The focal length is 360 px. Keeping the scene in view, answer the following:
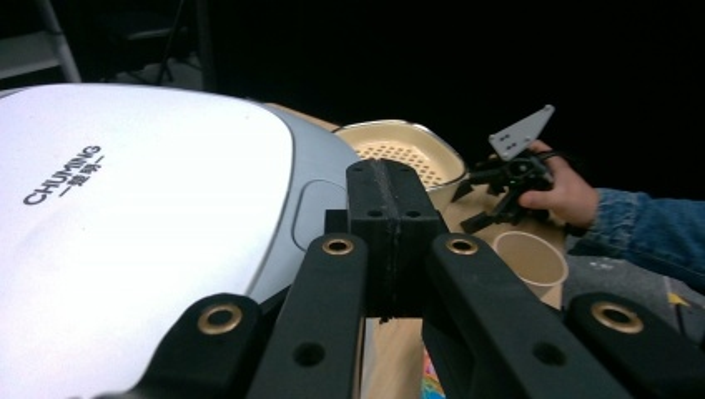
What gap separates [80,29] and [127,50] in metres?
0.24

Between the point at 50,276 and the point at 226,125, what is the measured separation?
3.74 inches

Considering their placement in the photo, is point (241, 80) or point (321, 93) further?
point (241, 80)

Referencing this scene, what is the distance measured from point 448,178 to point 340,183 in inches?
11.33

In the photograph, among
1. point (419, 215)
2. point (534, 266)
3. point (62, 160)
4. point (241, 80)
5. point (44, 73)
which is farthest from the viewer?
point (44, 73)

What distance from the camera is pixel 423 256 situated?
0.09 meters

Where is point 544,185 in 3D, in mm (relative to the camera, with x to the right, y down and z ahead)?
(251, -19, 470)

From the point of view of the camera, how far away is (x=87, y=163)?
14.0 cm

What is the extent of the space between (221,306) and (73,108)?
6.59 inches

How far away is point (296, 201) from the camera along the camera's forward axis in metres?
0.14

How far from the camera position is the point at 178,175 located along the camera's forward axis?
0.464 ft

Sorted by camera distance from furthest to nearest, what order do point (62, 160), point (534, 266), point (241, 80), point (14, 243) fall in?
point (241, 80) > point (534, 266) > point (62, 160) > point (14, 243)

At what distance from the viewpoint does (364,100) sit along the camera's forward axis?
134.6 centimetres

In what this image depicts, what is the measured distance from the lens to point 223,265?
0.371 feet

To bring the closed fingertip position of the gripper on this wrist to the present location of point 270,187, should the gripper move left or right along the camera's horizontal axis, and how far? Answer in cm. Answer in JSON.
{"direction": "left", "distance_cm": 4.2}

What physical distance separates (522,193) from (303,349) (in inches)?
18.93

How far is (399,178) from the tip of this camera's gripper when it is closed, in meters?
0.01

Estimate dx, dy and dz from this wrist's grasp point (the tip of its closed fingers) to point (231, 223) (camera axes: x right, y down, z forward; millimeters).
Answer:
(-52, 6, 15)

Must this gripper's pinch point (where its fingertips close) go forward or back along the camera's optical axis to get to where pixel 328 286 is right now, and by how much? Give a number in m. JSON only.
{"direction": "back", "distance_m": 0.046}

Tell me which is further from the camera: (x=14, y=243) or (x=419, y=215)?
(x=14, y=243)

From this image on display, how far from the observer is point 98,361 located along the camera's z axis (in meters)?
0.09

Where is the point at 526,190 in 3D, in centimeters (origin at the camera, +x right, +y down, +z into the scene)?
(23.1, -1.3, 47.9)

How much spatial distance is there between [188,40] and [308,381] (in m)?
2.20

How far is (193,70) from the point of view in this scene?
223.7 centimetres

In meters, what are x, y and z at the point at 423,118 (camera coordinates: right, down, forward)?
(0.243, -0.279, 1.244)

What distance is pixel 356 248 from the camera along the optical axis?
0.08 m

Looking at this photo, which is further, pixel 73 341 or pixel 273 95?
pixel 273 95
